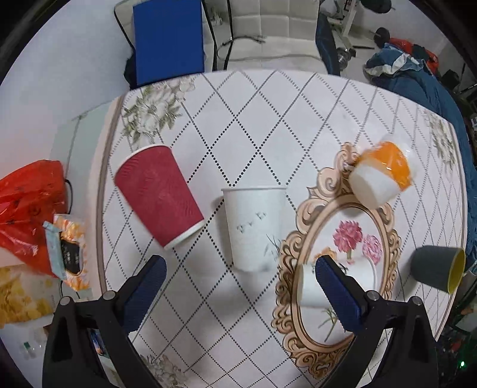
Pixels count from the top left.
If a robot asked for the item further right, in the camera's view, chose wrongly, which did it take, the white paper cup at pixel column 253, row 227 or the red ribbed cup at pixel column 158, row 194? the red ribbed cup
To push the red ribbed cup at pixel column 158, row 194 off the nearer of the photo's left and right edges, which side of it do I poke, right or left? right
